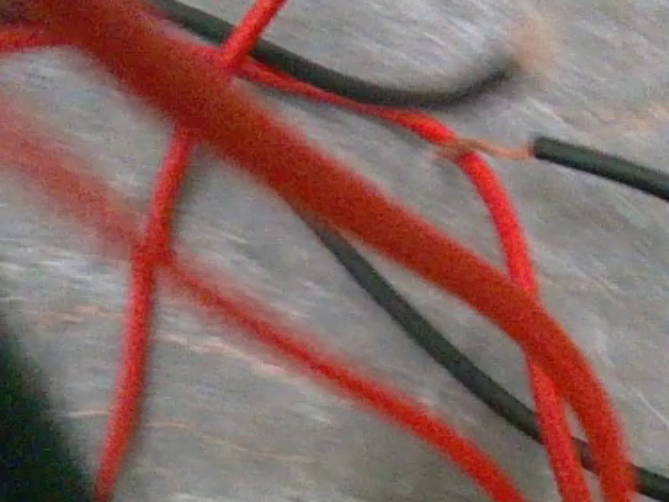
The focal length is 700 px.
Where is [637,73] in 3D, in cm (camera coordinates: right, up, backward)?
(4.6, 2.7, -10.3)

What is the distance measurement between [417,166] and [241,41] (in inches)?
1.32

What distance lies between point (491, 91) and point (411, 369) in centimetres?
4.4

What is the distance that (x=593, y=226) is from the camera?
100 millimetres

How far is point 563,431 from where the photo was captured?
92 millimetres

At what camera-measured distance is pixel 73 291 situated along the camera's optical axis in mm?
110

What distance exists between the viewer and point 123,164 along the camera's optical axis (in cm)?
11.3

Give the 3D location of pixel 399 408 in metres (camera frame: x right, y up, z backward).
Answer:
(0.009, -0.023, -0.099)

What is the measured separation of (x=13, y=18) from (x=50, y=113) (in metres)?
0.018

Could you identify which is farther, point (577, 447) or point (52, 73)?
point (52, 73)

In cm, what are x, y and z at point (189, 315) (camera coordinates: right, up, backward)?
(-2.2, -1.0, -10.6)

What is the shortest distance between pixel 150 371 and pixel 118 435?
0.034 ft

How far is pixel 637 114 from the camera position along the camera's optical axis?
0.102 meters

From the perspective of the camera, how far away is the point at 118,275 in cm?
10.9

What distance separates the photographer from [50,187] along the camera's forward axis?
0.114 metres

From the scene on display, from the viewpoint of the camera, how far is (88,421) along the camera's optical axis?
0.347ft

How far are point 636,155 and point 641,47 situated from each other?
0.017 m

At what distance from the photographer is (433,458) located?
0.318ft

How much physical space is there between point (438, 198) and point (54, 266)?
0.197 feet
